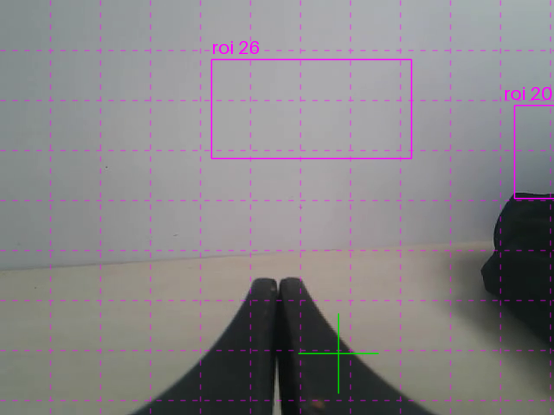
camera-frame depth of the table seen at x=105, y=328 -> 53.4 centimetres.
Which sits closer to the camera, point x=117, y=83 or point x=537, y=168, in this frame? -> Point x=117, y=83.
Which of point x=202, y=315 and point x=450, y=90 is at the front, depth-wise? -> Point x=202, y=315.
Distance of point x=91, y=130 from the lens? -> 64.2 centimetres.
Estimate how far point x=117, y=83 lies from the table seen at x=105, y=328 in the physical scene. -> 34.0 centimetres.
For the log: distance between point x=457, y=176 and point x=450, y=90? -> 14.5 centimetres.
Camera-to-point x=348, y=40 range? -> 62.7 centimetres.
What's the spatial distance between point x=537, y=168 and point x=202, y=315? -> 59.1 centimetres.
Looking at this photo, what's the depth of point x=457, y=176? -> 71.2 centimetres.
